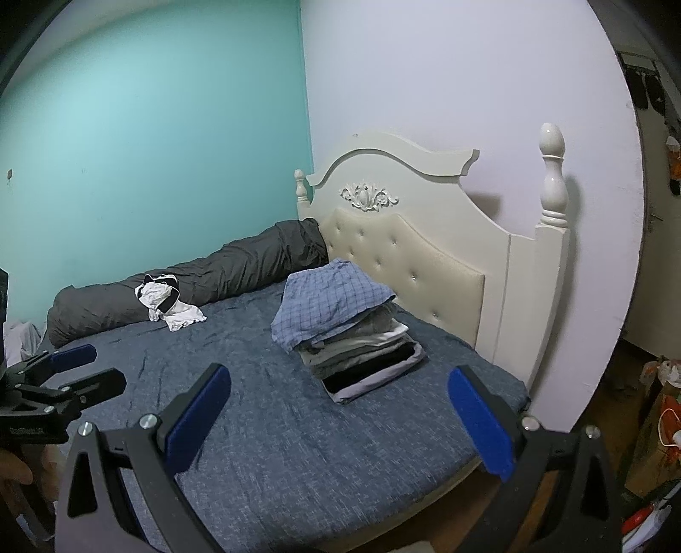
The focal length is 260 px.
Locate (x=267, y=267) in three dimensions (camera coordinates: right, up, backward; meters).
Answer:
(-0.358, 0.118, -1.267)

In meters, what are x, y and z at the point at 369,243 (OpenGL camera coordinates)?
(0.116, 0.181, -0.983)

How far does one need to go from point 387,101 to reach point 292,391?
40.67 inches

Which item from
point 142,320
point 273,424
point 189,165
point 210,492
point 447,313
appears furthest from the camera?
point 189,165

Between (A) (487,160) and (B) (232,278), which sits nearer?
(A) (487,160)

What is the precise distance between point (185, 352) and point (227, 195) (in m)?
0.953

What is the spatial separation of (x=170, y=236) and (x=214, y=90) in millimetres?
933

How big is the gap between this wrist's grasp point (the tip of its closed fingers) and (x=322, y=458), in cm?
41.1

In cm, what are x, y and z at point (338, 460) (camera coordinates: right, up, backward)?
(-0.1, -31.8, -41.5)

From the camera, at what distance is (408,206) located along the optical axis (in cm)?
75.1

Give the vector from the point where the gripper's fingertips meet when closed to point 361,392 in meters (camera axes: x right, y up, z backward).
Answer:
(0.051, -0.201, -0.446)

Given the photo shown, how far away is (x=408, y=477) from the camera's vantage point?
14.10 inches

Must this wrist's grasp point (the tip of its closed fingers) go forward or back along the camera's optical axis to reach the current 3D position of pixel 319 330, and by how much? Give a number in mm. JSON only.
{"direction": "forward", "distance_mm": 390}

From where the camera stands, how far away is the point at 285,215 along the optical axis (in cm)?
156.3

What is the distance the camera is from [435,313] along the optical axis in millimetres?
758

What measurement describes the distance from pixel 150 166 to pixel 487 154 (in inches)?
63.21

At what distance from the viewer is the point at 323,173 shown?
3.754ft

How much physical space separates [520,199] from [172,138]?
5.435 ft

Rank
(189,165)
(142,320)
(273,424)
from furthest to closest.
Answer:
(189,165) > (142,320) > (273,424)

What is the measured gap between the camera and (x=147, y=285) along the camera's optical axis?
3.479 feet

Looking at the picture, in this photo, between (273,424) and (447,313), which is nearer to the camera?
(273,424)

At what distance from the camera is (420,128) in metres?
0.712

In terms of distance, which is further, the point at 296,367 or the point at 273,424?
the point at 296,367

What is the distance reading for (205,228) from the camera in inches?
53.25

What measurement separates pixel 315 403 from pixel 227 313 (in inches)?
27.44

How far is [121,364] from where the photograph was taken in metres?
0.727

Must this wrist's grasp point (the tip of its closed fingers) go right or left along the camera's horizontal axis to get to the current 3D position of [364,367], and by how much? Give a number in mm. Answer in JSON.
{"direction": "right", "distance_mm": 58}
